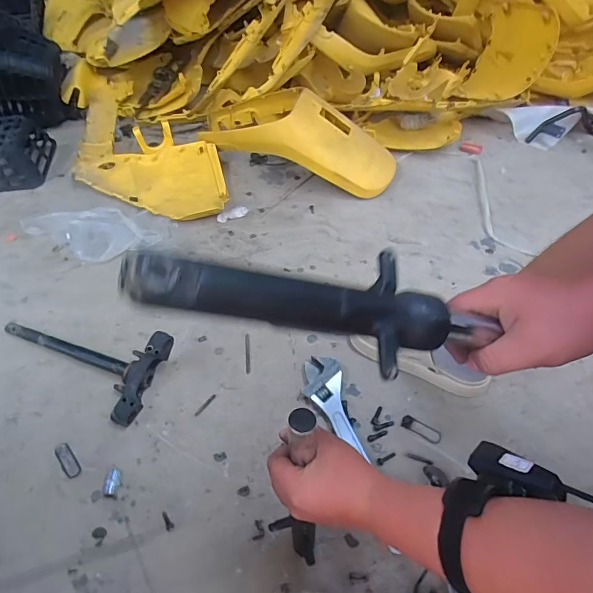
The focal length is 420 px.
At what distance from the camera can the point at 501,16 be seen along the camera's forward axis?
4.652 ft

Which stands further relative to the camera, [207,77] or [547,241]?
[207,77]

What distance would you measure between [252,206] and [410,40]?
3.210 feet

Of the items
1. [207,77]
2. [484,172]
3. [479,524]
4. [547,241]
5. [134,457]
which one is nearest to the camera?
[479,524]

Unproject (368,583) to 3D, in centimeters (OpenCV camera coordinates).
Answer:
(10.2, 40.6, 59.4)

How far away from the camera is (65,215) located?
3.660 feet

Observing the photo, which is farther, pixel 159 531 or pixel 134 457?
pixel 134 457

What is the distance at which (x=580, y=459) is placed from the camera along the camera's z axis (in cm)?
71.5

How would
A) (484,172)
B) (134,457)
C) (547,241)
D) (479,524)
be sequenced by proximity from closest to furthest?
(479,524), (134,457), (547,241), (484,172)

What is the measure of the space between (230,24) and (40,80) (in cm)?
64.8

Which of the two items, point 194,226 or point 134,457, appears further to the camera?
point 194,226

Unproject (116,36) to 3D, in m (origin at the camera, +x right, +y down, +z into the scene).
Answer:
(-0.638, -0.921, 1.486)

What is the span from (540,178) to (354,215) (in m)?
0.591

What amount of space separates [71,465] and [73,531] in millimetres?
102

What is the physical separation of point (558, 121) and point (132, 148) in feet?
4.585

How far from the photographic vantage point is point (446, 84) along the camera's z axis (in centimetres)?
141.0

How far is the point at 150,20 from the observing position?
4.645 feet

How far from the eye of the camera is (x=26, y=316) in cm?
90.8

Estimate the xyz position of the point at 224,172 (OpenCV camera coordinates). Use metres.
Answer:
(-0.220, -0.378, 1.275)

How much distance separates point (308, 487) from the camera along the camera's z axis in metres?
0.397

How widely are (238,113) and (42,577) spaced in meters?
1.243

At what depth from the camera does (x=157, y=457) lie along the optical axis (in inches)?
28.51

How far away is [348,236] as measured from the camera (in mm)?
1085
